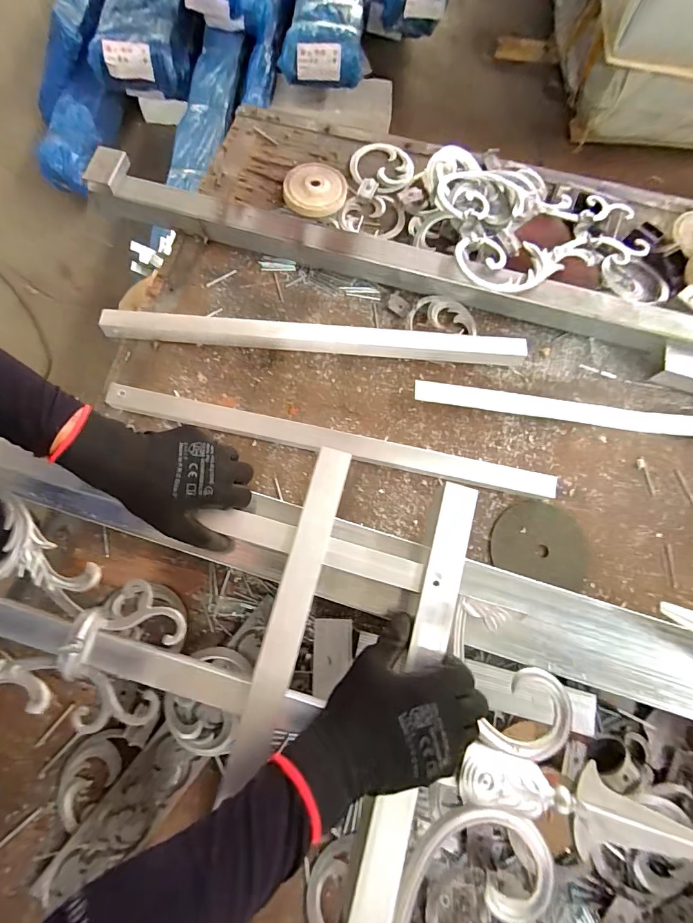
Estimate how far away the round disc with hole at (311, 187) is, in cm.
65.8
